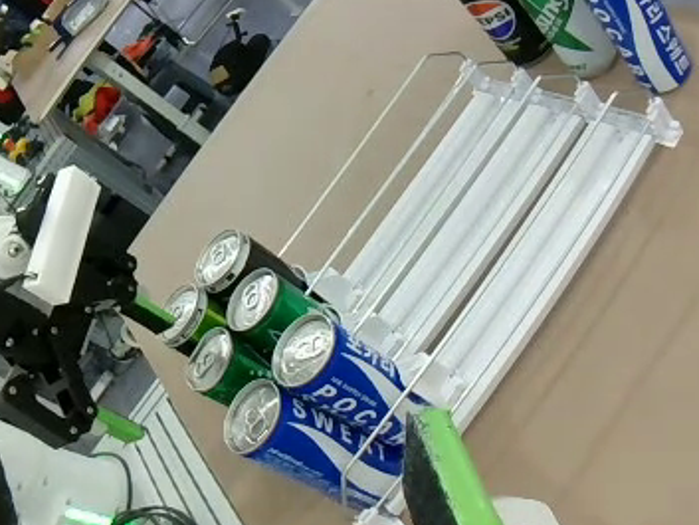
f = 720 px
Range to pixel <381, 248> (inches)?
about 26.5in
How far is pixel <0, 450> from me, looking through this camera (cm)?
about 85.5cm
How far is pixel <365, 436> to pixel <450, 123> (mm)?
about 356mm
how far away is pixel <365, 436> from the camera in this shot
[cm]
about 47.4cm
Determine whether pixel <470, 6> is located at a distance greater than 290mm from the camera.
yes
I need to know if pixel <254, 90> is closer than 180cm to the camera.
yes
